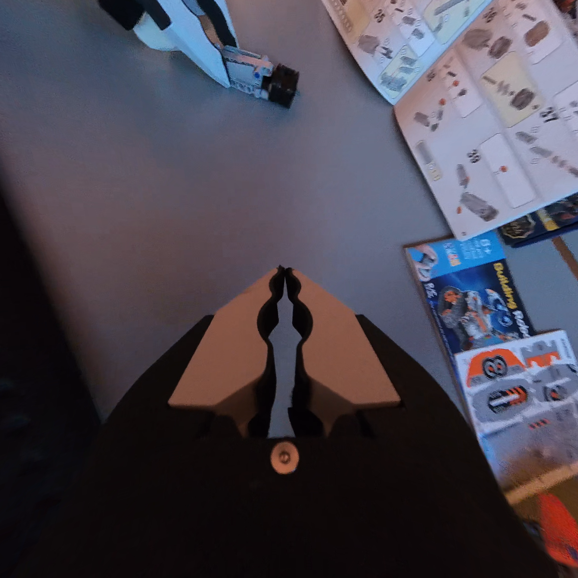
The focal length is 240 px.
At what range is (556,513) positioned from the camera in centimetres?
10.8

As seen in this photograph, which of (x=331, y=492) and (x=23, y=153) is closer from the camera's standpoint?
(x=331, y=492)

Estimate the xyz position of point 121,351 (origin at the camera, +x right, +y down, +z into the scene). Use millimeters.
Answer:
(-117, 44, 169)

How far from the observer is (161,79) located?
0.735ft

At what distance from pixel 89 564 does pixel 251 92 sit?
0.314 m

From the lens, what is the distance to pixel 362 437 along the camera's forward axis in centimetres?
5.8

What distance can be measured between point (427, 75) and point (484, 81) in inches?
2.40

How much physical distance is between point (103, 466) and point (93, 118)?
0.262 meters

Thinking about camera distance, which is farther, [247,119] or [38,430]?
[247,119]

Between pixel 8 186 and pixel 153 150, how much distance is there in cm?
10.2

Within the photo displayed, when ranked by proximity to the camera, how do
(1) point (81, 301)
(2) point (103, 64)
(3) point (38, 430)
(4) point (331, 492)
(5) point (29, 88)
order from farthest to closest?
(2) point (103, 64) > (5) point (29, 88) > (1) point (81, 301) > (3) point (38, 430) > (4) point (331, 492)

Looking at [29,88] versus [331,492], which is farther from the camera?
[29,88]

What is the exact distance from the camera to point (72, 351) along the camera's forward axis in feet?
0.532

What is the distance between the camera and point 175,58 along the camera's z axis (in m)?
0.232

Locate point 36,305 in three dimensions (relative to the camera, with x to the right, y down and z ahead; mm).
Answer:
(-159, 10, 153)

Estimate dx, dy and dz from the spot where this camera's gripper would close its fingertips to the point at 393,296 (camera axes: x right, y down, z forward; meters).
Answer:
(0.102, 0.020, 0.081)

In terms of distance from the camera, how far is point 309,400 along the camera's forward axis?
0.238 ft

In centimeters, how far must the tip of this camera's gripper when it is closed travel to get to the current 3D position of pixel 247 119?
17.9

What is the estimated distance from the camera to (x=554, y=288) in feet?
0.954

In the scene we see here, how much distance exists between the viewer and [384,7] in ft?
0.827

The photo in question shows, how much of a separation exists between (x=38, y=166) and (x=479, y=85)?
15.01 inches

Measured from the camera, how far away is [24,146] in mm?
183

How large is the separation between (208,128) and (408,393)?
10.27 inches

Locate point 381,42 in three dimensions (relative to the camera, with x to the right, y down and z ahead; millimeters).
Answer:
(99, -263, 259)

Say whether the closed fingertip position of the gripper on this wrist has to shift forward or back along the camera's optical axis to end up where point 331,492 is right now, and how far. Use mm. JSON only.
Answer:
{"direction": "back", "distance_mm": 108}

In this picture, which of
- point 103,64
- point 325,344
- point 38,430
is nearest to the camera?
point 325,344

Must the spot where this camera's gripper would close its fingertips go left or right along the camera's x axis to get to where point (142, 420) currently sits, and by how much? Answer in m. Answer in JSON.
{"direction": "left", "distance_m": 0.035}
